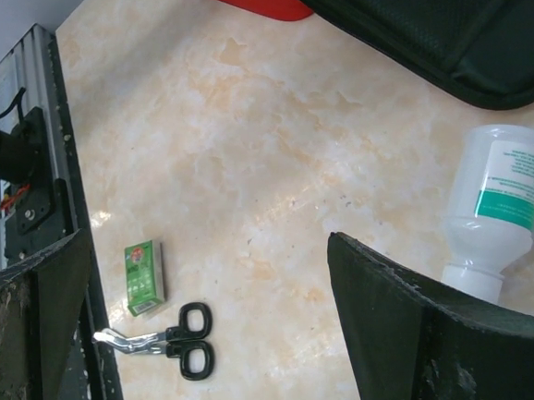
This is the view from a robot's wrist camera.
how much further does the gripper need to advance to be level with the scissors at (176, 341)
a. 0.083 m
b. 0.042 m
b

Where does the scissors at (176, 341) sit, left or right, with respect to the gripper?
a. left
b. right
a

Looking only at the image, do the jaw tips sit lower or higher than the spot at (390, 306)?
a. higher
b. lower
a

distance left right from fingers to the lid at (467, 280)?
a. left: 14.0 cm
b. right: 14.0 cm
b

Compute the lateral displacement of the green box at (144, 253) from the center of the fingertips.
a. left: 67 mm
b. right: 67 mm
a

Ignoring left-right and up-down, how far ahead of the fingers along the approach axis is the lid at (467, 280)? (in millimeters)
20 mm

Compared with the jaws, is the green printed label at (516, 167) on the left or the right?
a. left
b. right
b

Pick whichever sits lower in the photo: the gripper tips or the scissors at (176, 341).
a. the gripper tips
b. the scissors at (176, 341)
b

